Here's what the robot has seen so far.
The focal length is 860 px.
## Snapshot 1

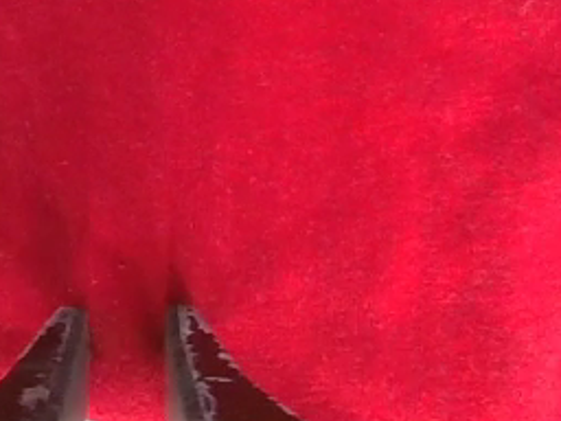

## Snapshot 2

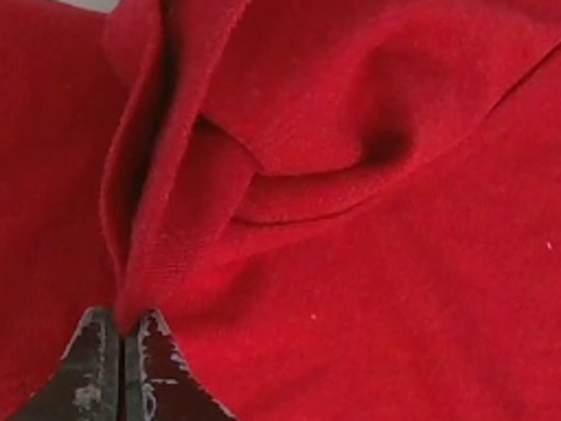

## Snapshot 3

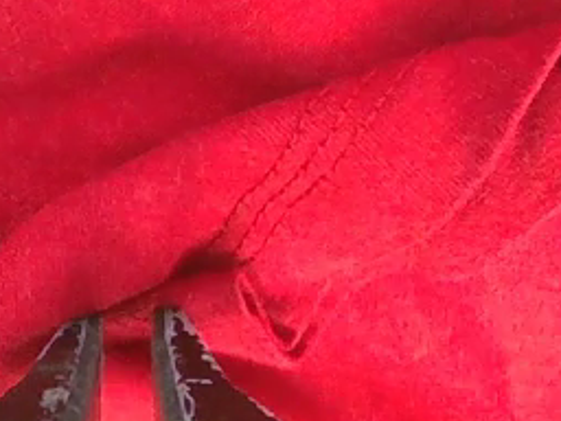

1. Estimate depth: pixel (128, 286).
0.140m
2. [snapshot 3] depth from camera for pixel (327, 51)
0.136m
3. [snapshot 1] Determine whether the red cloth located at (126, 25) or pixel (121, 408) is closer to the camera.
the red cloth located at (126, 25)
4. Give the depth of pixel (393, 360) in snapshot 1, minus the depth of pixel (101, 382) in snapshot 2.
0.050m
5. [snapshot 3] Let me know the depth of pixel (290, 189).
0.134m
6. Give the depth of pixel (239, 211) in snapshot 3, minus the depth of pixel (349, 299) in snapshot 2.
-0.102m
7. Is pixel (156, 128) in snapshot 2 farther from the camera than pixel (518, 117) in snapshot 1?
yes
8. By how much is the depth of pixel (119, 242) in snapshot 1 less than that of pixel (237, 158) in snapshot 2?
0.062m
